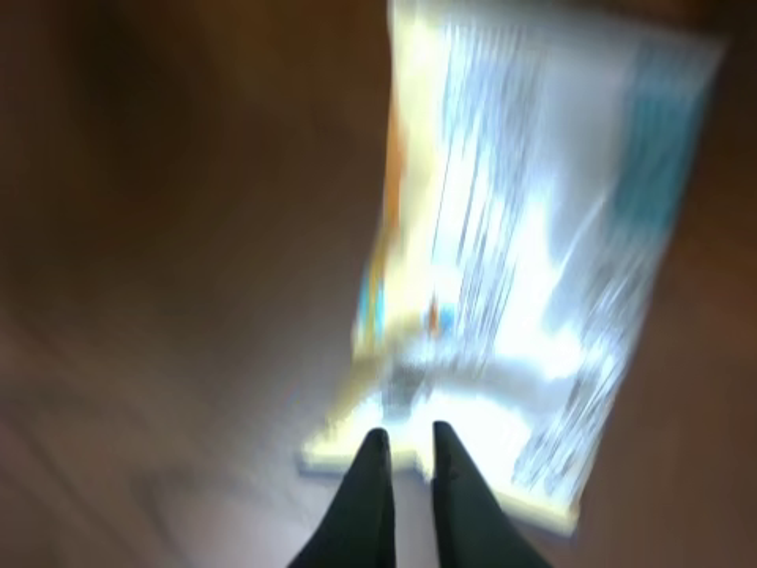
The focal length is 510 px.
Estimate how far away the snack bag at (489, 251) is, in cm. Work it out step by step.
Actual span ≈ 12.8 cm
Opposite edges: (382, 225), (648, 291)
Span in the image = √((648 - 382)² + (291 - 225)²) = 274 px
Distance from the camera = focal length × actual span / span in the image = 510 × 12.8 / 274 = 23.8 cm
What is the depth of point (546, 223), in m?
0.238
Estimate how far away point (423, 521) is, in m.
0.257
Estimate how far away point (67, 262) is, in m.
0.277
